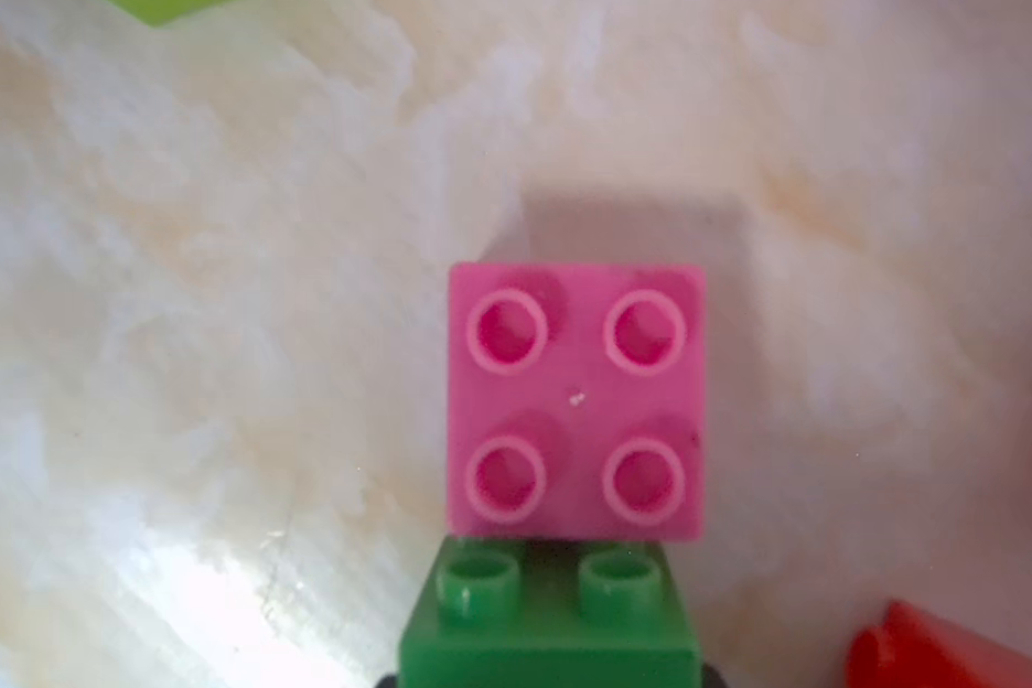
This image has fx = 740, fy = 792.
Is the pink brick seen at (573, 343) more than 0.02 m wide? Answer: yes
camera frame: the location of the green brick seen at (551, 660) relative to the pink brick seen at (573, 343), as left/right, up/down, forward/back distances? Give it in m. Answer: left: 0.003 m, down: 0.031 m and back: 0.011 m
